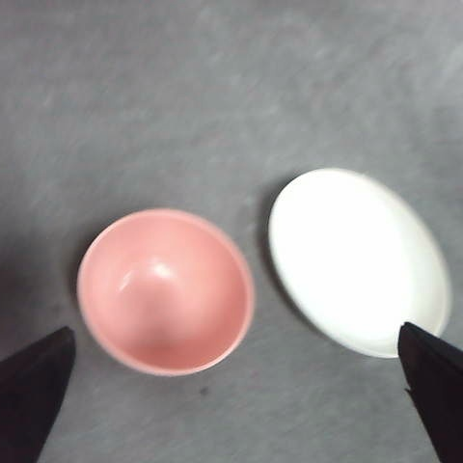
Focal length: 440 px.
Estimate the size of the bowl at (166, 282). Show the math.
Actual size ≈ 12.3 cm
Edge pixels: (77, 292), (253, 292)
Size in pixels = 253 − 77 = 176 px
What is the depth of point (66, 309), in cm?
32.2
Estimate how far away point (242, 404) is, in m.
0.34
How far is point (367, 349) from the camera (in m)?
0.39
